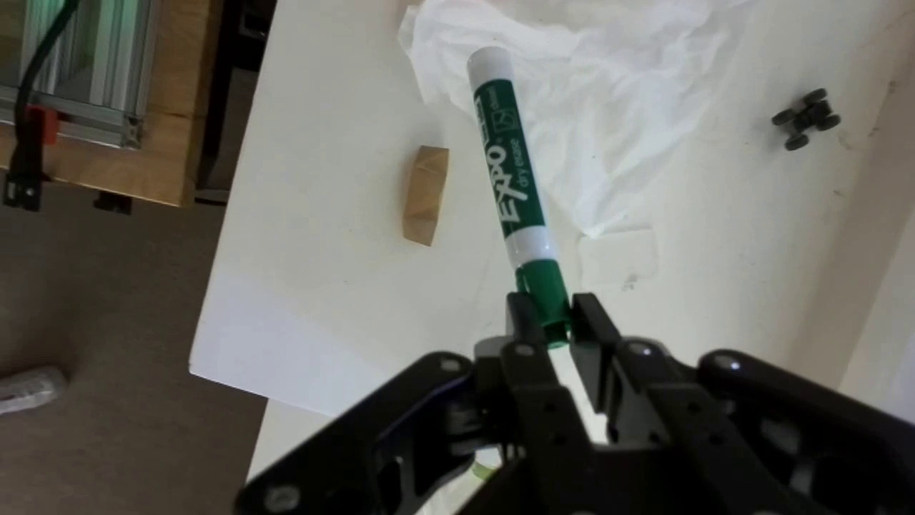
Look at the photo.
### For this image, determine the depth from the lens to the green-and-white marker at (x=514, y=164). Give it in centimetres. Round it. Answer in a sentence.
In camera coordinates, the green-and-white marker at (x=514, y=164) has a depth of 19 cm.

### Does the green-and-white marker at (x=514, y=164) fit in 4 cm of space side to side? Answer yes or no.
Yes.

